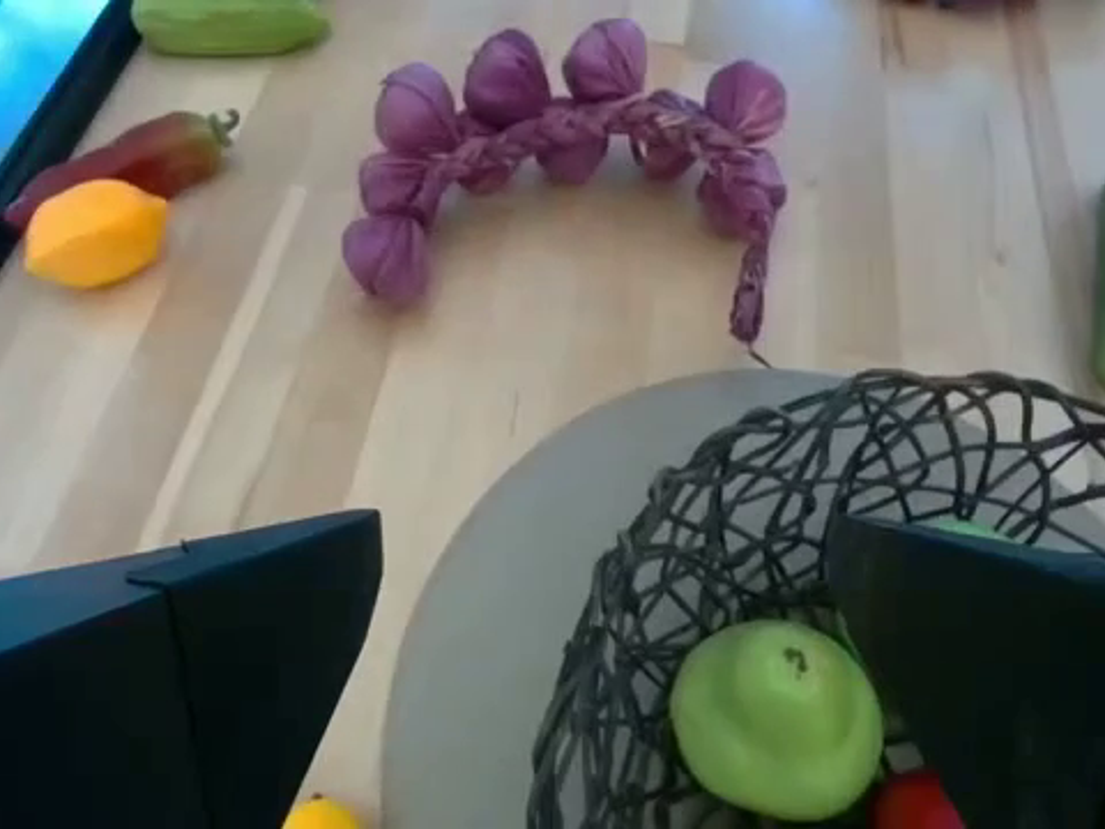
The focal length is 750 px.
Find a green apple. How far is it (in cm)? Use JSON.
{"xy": [776, 712], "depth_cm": 24.6}
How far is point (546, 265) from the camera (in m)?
0.442
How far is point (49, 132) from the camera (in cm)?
46.5
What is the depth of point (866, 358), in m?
0.414
